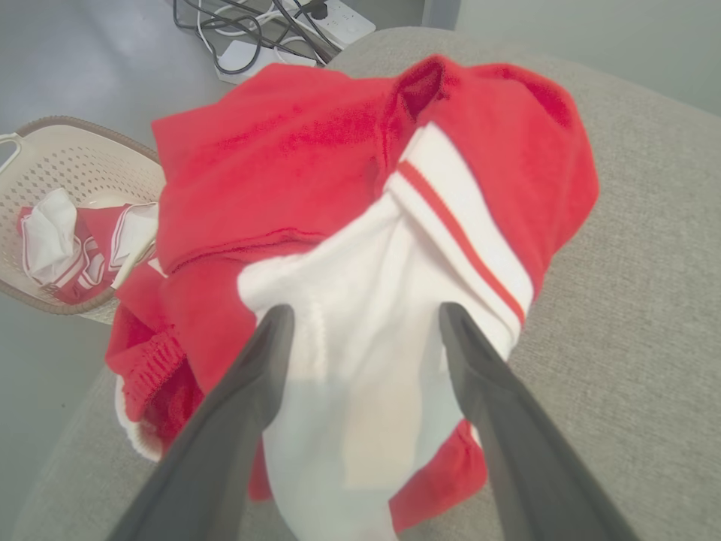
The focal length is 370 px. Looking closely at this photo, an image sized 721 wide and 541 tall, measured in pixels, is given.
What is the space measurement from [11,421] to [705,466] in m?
0.76

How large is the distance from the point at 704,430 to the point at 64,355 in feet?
2.34

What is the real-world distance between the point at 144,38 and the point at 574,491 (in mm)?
1159

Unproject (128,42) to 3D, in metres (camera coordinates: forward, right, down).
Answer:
(0.890, -0.548, -0.540)

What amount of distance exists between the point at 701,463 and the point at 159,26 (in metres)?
1.19

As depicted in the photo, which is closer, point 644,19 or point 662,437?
point 662,437

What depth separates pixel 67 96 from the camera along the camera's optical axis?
0.82 meters

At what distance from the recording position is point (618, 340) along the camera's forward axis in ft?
0.56

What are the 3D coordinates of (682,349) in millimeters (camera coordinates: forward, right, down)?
(168, 157, 38)

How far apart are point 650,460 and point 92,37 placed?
1.25 m

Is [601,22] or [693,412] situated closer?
[693,412]

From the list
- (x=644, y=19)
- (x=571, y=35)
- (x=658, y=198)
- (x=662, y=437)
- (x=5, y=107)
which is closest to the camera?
(x=662, y=437)

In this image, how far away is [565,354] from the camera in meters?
0.17

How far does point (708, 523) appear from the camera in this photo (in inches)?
5.38

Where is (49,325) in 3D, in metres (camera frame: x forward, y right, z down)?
(0.563, -0.476, 0.084)

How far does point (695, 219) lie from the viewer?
0.20 metres

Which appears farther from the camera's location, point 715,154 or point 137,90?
point 137,90

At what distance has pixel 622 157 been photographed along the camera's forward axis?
0.728ft

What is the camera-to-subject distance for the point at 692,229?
7.84 inches

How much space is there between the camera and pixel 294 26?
82.5 cm

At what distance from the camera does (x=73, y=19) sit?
3.037 feet

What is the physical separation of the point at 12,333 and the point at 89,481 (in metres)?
0.59

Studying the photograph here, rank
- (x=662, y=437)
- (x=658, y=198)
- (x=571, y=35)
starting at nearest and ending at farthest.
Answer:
(x=662, y=437)
(x=658, y=198)
(x=571, y=35)
